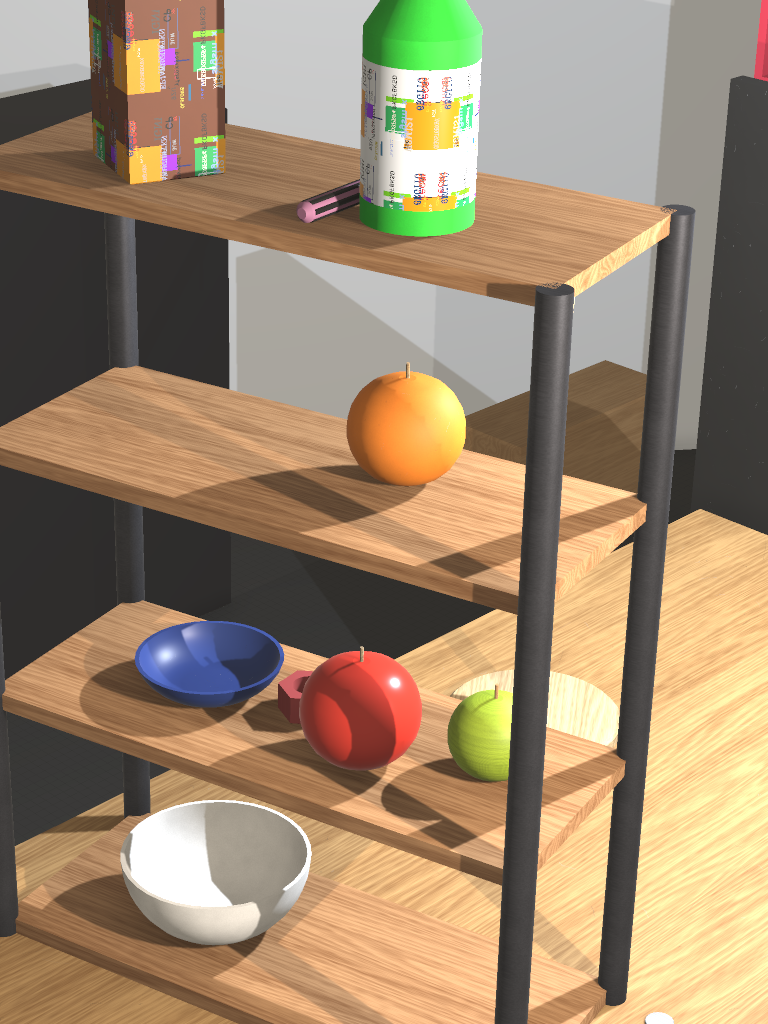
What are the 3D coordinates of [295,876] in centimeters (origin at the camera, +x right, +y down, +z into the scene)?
(-6.6, 27.1, 164.2)

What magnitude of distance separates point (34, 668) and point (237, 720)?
16.4cm

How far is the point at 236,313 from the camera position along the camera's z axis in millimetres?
3899

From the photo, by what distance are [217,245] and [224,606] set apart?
618 millimetres

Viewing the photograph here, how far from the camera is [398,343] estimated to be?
398.4 centimetres

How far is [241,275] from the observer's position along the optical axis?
387.0cm

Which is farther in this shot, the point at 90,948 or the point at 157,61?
the point at 90,948

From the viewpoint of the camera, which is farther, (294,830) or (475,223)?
(294,830)

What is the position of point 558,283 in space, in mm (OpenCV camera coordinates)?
(96, -125, 1212)

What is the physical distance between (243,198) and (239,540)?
8.146 feet

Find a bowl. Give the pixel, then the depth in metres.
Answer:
(209, 662), 1.591 metres

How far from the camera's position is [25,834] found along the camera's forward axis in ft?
9.800

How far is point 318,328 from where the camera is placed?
12.931 ft

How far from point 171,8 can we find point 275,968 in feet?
2.254

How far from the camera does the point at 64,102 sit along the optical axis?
3230 mm

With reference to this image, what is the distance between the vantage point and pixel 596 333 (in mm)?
4050

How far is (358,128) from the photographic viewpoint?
12.452 feet
